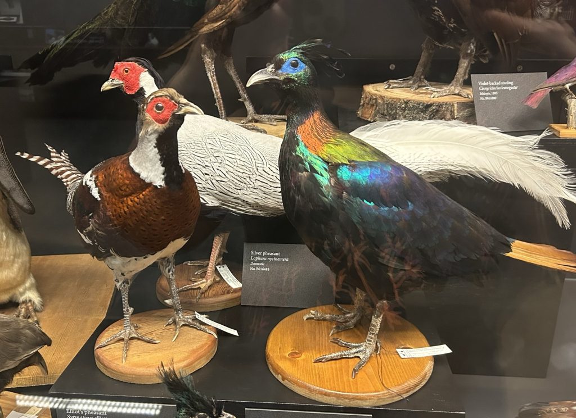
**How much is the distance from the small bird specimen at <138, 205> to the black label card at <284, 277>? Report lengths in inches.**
11.7 in or so.

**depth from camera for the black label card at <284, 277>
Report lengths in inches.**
The depth is 46.4 in.

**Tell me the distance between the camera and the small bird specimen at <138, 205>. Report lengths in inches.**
Somewhere near 38.1 in.

